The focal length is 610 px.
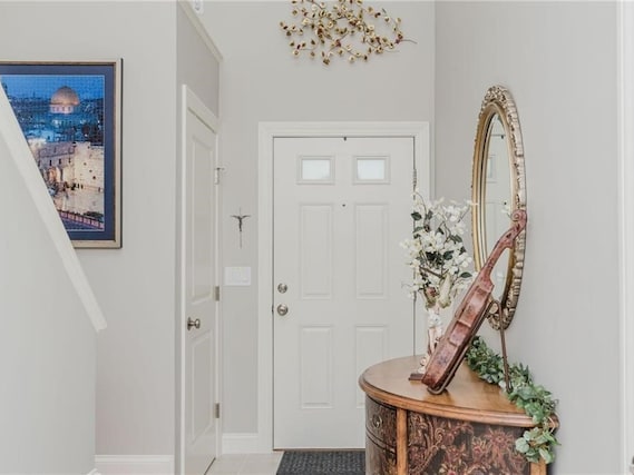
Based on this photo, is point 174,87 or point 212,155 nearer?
point 174,87

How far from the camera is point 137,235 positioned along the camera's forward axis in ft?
9.69

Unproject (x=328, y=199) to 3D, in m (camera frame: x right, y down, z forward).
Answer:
(0.07, -0.24, 3.82)

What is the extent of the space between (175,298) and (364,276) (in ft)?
4.30

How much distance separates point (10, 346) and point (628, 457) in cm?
144

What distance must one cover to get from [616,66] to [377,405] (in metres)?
1.16

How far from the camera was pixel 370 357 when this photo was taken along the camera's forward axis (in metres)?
3.80

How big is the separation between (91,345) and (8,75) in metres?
1.63

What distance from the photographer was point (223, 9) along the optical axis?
3834 mm

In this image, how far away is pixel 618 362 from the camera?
1289mm

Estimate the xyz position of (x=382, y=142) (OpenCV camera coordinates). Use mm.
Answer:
(412, -593, 3818)

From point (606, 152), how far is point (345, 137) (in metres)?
2.55

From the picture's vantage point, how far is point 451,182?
3275 mm

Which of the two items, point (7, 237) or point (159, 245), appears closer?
point (7, 237)

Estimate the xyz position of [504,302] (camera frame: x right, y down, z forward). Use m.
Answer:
(0.63, 0.22, 2.05)

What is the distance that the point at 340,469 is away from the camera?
11.3 ft

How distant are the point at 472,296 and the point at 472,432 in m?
0.37

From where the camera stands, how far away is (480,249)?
2.44 meters

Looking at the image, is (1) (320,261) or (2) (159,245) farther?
(1) (320,261)

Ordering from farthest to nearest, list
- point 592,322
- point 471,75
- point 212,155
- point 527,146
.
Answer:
point 212,155 → point 471,75 → point 527,146 → point 592,322

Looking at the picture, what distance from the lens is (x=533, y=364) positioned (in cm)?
185

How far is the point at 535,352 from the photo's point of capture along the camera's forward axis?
1827 millimetres

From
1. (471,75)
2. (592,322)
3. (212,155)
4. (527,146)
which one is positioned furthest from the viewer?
(212,155)
